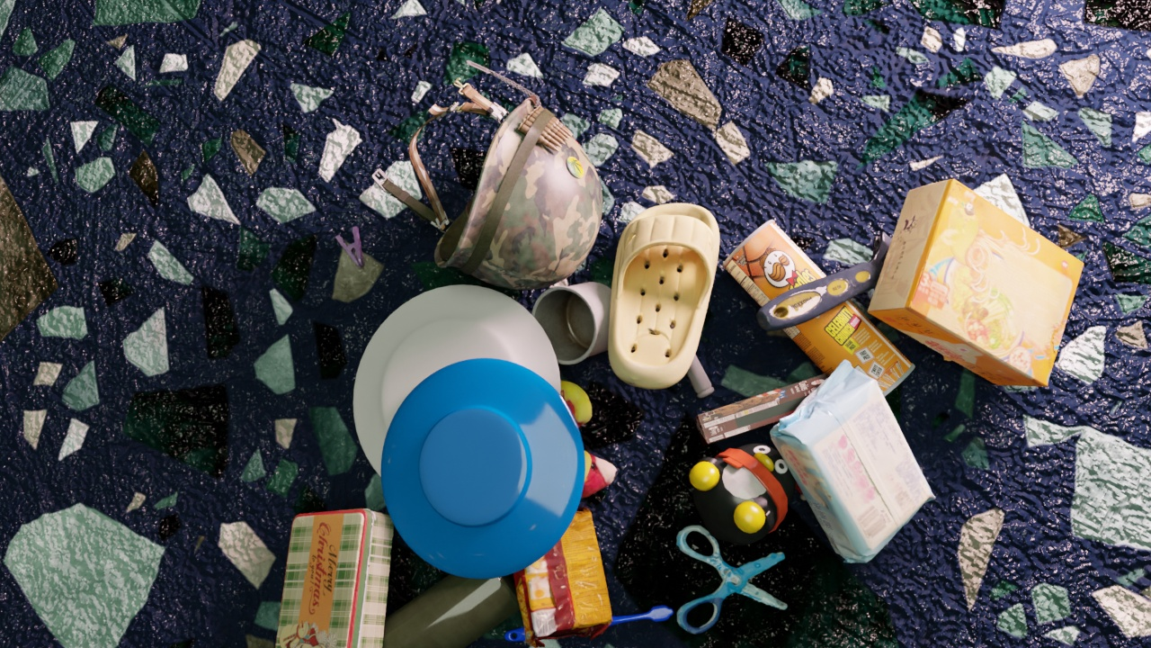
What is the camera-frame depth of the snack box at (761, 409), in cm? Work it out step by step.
Edge pixels: (697, 421), (825, 378)
Real size across the line of sight ≈ 14.5 cm
Apparent size = √((825 − 697)² + (421 − 378)²) = 135 px
Focal length ≈ 830 px
Depth = focal length × real size / apparent size = 830 × 14.5 / 135 = 89.1 cm
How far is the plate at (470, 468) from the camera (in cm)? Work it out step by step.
Edge pixels: (483, 358), (483, 579)
Real size across the line of sight ≈ 22.6 cm
Apparent size = 579 − 358 = 221 px
Depth = focal length × real size / apparent size = 830 × 22.6 / 221 = 84.9 cm
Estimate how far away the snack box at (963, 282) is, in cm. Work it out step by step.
Edge pixels: (892, 237), (1065, 327)
Real size across the line of sight ≈ 20.3 cm
Apparent size = √((1065 − 892)² + (327 − 237)²) = 195 px
Depth = focal length × real size / apparent size = 830 × 20.3 / 195 = 86.4 cm
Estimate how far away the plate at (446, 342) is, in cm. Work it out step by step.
Edge pixels: (354, 425), (546, 333)
Real size across the line of sight ≈ 22.9 cm
Apparent size = √((546 − 354)² + (425 − 333)²) = 213 px
Depth = focal length × real size / apparent size = 830 × 22.9 / 213 = 89.2 cm
